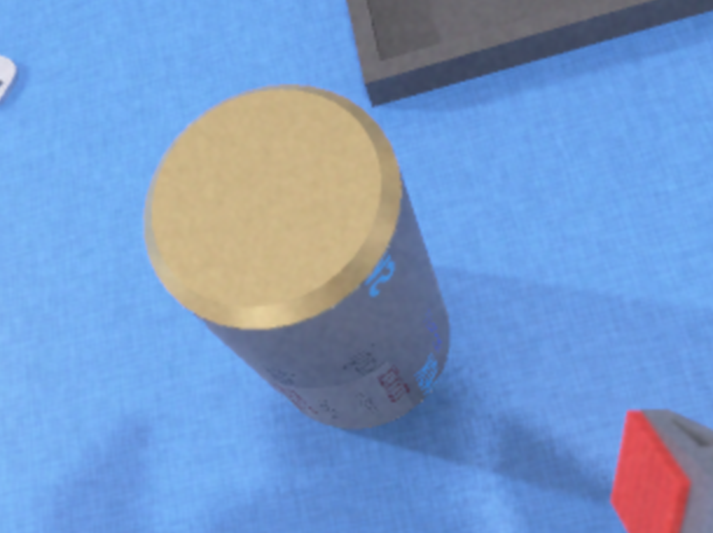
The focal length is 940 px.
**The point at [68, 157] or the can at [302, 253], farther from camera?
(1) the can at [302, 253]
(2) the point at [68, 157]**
2

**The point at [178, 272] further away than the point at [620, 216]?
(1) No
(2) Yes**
1

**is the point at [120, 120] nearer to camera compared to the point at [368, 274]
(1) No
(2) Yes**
1

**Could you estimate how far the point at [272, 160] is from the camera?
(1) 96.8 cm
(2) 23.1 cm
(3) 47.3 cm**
2

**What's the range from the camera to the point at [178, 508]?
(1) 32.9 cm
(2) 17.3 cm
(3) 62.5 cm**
1

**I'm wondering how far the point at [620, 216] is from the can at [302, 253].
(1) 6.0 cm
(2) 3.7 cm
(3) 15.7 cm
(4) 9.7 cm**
3

